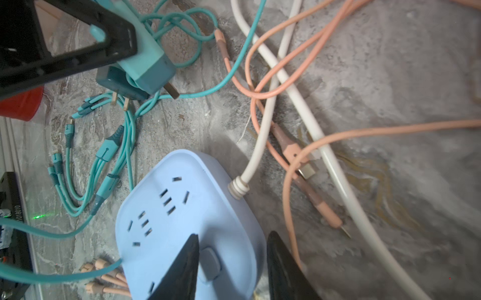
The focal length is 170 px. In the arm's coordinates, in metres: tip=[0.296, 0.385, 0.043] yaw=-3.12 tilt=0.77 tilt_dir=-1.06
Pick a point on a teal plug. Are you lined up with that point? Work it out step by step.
Teal plug: at (109, 147)
Where the gripper would land if it went straight down: (226, 242)
Gap right in the picture ≈ -0.147 m
Gap up in the picture ≈ 0.067 m
Picture right, in the arm's axes = (cos(yaw), sin(yaw)) = (cos(-3.12), sin(-3.12)) = (-1.000, -0.022)
Picture up, in the arm's axes = (-sin(yaw), cos(yaw)) = (0.022, -1.000)
Move = gap right × picture right + gap up × picture up = -0.147 × (-1.000, -0.022) + 0.067 × (0.022, -1.000) = (0.148, -0.064) m
Goal = tip + move = (0.296, 0.385) + (0.148, -0.064) = (0.444, 0.321) m
Length of the move = √(0.148² + (-0.064)²) = 0.161 m
Lined up (within 0.02 m)? 0.161 ≥ 0.02, so no
